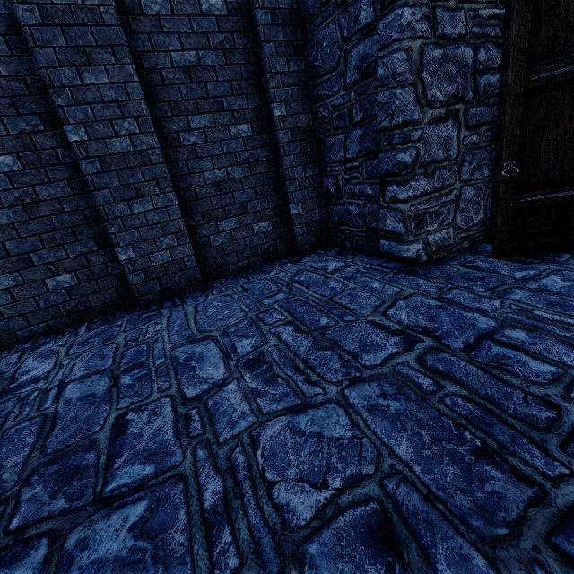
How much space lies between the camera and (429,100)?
3.01m

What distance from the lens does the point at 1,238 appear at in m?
3.53

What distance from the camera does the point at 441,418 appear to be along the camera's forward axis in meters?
1.63

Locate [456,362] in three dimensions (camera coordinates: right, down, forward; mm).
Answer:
(1183, 530, 2008)

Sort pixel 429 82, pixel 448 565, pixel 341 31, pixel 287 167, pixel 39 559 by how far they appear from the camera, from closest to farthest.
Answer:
1. pixel 448 565
2. pixel 39 559
3. pixel 429 82
4. pixel 341 31
5. pixel 287 167

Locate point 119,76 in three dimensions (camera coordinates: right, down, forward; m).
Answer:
(-2.03, -2.55, 3.48)

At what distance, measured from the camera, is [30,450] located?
2006mm

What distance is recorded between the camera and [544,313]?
7.64 feet

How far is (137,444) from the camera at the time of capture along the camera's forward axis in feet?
6.15

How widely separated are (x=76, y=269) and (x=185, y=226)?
1563 mm

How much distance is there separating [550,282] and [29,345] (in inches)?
238

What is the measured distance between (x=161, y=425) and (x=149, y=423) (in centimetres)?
11

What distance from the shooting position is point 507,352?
6.57ft

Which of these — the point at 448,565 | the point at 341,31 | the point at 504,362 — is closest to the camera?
the point at 448,565

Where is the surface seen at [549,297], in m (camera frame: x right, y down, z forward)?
(2.31, 0.09, 2.53)

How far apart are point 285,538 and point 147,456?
1.01m

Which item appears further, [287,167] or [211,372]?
[287,167]

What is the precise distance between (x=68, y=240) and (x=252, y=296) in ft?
8.39

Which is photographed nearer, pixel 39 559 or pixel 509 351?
pixel 39 559

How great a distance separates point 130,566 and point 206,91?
4920mm

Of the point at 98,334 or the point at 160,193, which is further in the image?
the point at 160,193

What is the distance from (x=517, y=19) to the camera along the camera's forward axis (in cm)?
261

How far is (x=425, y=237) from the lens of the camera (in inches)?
138
